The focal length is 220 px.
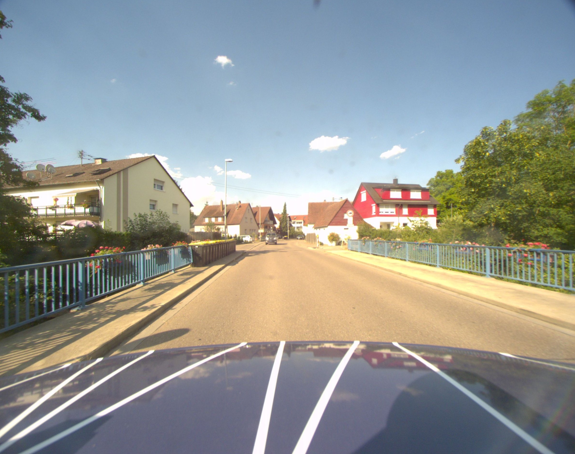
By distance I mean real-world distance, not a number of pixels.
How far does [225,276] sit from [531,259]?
9441 mm

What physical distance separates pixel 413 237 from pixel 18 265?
2605cm

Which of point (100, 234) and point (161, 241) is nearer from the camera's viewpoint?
point (100, 234)

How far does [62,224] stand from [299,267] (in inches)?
1044

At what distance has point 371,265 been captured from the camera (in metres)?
11.0

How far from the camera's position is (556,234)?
13629mm

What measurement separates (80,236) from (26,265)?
3.02m

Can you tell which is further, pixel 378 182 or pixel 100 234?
pixel 378 182

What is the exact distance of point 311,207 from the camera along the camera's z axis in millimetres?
56408

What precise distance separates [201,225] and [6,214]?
47566mm

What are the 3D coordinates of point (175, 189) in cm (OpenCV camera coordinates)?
(-1523, -501, 2954)

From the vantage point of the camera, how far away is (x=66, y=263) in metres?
11.7

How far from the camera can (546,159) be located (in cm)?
1303

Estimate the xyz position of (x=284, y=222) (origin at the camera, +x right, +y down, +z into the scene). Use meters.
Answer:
(-1.27, -1.60, 78.63)

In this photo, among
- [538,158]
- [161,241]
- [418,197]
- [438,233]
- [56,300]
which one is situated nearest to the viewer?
[56,300]

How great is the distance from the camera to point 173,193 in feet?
96.2

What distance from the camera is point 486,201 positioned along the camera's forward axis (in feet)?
49.5

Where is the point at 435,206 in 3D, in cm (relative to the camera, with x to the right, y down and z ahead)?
(2424, -334, 3629)

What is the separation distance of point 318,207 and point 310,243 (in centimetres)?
2145

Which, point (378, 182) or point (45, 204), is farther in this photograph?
point (378, 182)

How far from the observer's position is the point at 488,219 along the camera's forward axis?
12459mm

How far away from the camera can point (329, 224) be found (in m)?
33.3

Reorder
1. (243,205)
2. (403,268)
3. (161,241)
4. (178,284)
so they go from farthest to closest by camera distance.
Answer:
(243,205) > (161,241) > (403,268) > (178,284)
